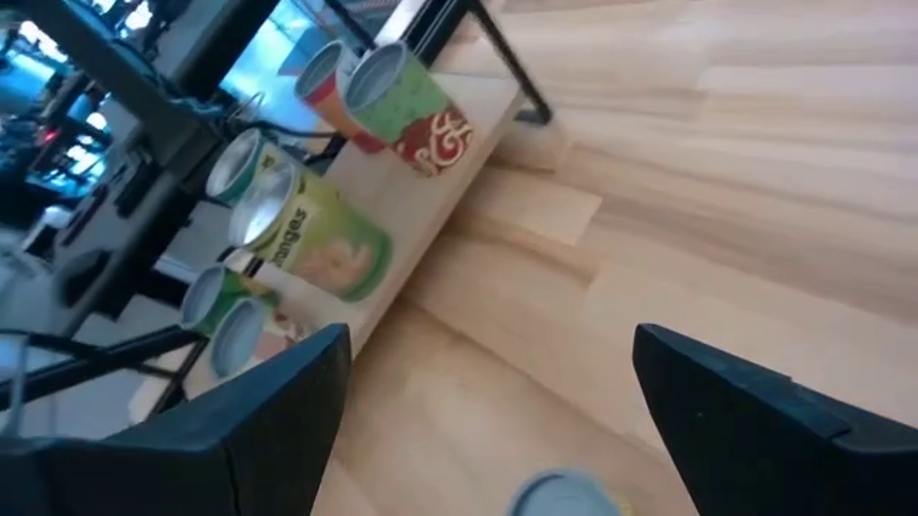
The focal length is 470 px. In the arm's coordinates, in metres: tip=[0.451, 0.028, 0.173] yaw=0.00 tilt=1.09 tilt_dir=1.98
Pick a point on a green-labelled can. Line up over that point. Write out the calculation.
Green-labelled can: at (221, 285)
Where the gripper would land: (696, 462)
Error right in the picture ≈ -0.309 m
Error up in the picture ≈ 0.155 m
Picture right, in the arm's axes = (cos(yaw), sin(yaw)) = (cos(0.00), sin(0.00)) = (1.000, 0.000)
Picture up, in the arm's axes = (-sin(yaw), cos(yaw)) = (0.000, 1.000)
Move = error right × picture right + error up × picture up = -0.309 × (1.000, 0.000) + 0.155 × (0.000, 1.000) = (-0.309, 0.155) m
New position = tip + move = (0.451, 0.028) + (-0.309, 0.155) = (0.142, 0.183) m
Length of the move = √((-0.309)² + 0.155²) = 0.346 m
Lined up already (within 0.02 m)? 0.346 ≥ 0.02, so no
